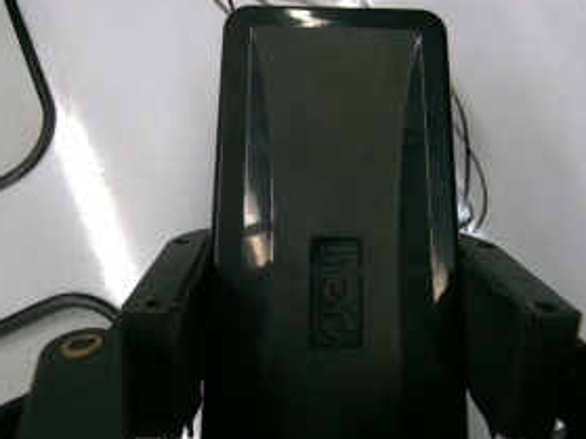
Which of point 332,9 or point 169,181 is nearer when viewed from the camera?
point 332,9

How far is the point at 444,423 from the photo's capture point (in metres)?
0.07

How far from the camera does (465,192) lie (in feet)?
0.41

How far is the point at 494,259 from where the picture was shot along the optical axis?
0.08 meters

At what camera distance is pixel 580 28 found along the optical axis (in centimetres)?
13.7

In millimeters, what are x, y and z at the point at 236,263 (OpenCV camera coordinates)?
(-10, 8, 78)

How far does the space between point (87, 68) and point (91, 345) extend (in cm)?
10.8

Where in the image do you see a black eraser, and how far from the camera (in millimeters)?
[330,187], 80 millimeters

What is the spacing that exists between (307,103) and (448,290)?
0.133 ft

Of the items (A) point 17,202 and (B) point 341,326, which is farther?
(A) point 17,202

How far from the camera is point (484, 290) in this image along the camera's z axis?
0.07 metres

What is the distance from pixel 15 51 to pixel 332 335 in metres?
0.14

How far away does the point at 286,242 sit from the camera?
0.08 metres

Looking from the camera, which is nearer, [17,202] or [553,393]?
[553,393]

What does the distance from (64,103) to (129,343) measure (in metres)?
0.10

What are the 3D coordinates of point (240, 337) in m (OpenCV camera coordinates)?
(-0.009, 0.020, 0.076)

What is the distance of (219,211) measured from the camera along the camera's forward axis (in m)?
0.08

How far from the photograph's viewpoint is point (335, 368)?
7.4 cm
